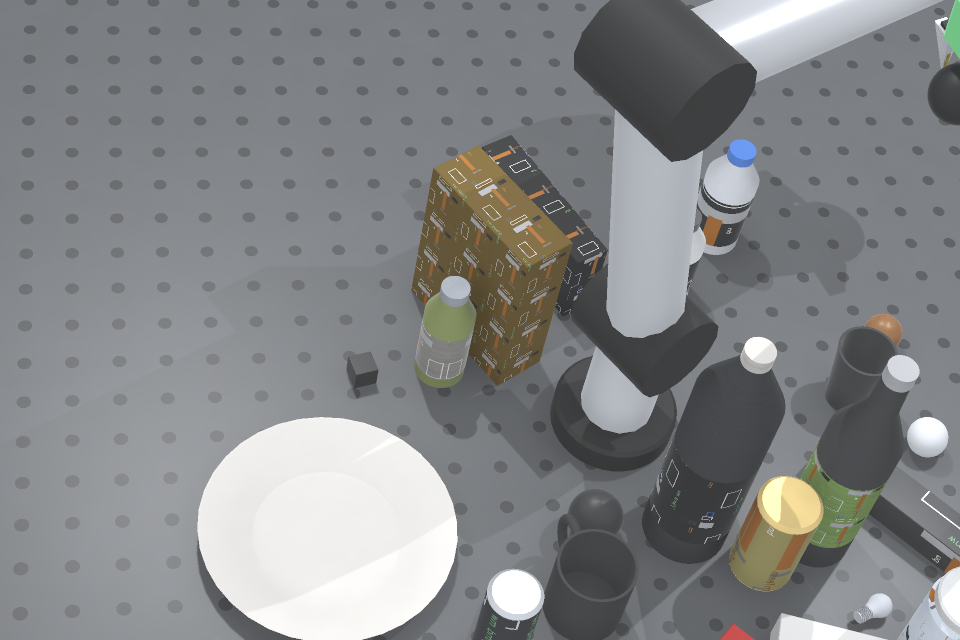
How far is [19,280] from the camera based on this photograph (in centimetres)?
203.5

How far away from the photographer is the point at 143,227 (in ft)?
6.89

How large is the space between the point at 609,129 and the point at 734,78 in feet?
2.63

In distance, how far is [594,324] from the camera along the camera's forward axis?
1873 millimetres

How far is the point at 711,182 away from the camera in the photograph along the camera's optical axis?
2.12 metres

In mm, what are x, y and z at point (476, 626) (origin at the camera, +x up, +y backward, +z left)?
(-288, -1795, 3)

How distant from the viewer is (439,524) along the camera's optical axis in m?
1.91

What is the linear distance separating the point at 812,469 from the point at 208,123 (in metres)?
0.81

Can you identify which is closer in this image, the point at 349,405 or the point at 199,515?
the point at 199,515

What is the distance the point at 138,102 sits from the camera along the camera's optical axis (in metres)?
2.21

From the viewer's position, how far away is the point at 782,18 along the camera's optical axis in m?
1.56

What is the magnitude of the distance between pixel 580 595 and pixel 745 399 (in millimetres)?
247

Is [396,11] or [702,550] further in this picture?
[396,11]

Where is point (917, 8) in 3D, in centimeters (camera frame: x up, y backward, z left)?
(27.6, -169.5, -38.8)

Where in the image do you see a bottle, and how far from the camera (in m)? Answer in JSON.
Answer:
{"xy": [857, 461], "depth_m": 1.808}

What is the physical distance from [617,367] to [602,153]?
451 millimetres

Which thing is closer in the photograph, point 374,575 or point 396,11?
point 374,575

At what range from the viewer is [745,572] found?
1915mm
